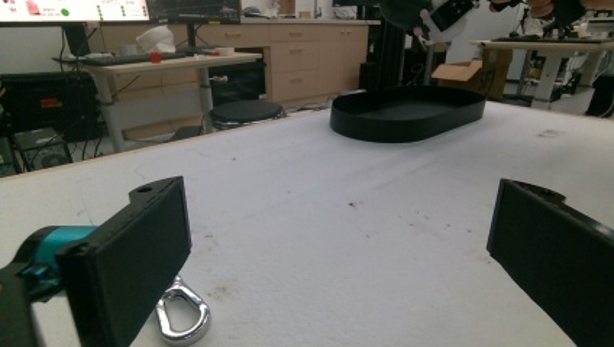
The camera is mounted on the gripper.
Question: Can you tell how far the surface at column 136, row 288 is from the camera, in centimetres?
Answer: around 6.5cm

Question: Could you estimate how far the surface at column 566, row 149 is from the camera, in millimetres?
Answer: around 376mm

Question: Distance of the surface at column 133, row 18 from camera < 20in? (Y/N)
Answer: N

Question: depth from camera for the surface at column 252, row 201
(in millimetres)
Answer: around 268mm

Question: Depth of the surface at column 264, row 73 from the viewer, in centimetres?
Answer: around 272.9cm

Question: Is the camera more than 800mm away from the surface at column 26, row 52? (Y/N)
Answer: Y

